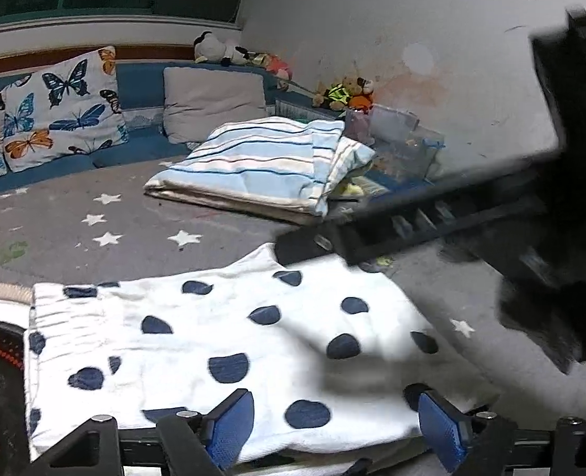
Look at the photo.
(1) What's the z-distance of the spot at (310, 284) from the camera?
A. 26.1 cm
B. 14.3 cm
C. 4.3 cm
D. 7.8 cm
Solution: A.
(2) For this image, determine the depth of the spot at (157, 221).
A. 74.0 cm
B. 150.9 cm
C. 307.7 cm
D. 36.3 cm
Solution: D.
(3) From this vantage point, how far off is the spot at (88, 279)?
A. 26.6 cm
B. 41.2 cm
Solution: A.
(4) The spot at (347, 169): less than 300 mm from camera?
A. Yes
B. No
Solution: B.
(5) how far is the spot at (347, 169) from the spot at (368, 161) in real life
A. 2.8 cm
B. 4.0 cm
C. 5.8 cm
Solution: C.
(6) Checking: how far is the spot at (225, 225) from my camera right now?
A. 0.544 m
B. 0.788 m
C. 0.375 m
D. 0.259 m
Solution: C.
